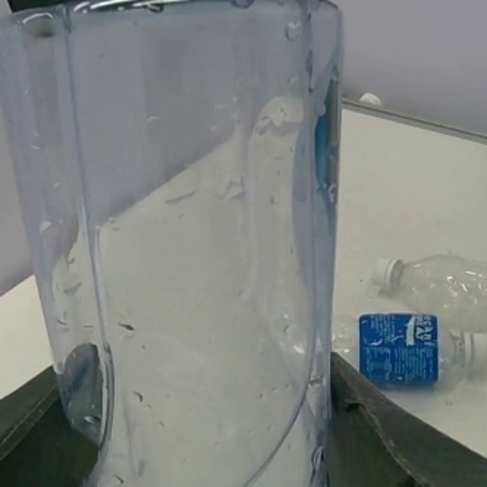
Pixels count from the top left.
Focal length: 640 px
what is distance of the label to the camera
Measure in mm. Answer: 571
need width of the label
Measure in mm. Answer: 70
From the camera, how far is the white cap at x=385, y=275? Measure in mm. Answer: 676
